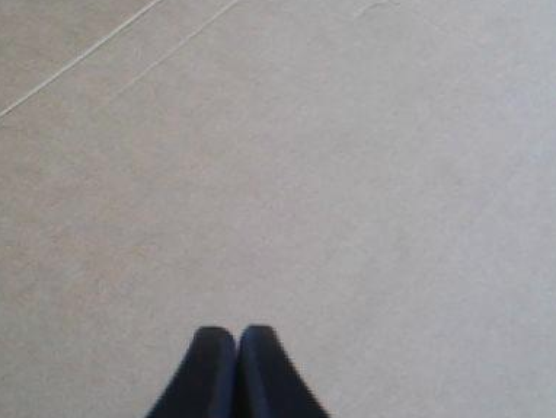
[request] Find the depth of the surface at <42, 133>.
[reply] Depth: 30.2 centimetres.
[request] What's the z-distance of the surface at <21, 56> from the camera?
[reply] 32.4 centimetres, roughly.
[request] Could you work out the distance between the surface at <42, 133> and the surface at <21, 56>?
[reply] It's about 4.7 centimetres.
[request] I want to know how far the surface at <64, 407> is from the camera.
[reply] About 24.4 centimetres from the camera.
[request] Give an estimate of the distance between the surface at <355, 312> and the surface at <64, 407>.
[reply] Around 10.9 centimetres, point to point.
[request] So how far away from us is the surface at <355, 312> in this picture?
[reply] Around 27.2 centimetres.
[request] the depth at the surface at <139, 47>?
[reply] About 33.2 centimetres.
